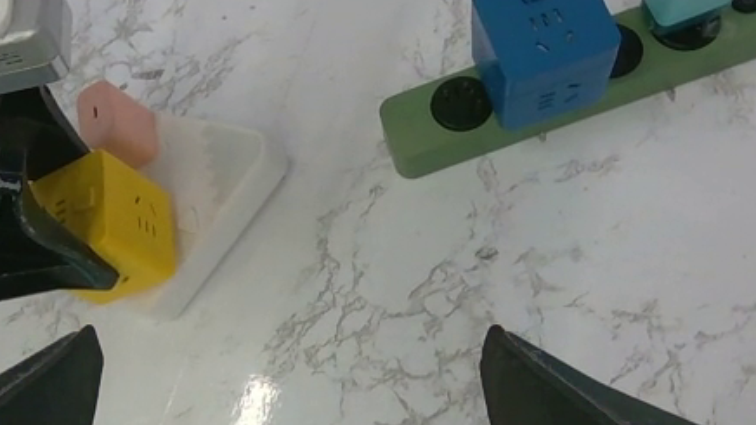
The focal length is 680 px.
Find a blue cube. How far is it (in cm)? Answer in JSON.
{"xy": [545, 26], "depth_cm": 34.1}
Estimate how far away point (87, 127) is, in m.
0.412
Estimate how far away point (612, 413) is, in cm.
9.5
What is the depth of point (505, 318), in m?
0.388
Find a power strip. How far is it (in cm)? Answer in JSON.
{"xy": [441, 125], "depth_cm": 40.6}
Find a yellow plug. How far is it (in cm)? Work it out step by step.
Position in the image: (113, 209)
Opposite edges: (84, 157), (143, 288)
Size in the image = sqrt((143 - 84)^2 + (288 - 157)^2) = 144 px
Real size: about 7.8 cm
Distance = focal length * real size / size in the image = 680 * 7.8 / 144 = 36.8 cm
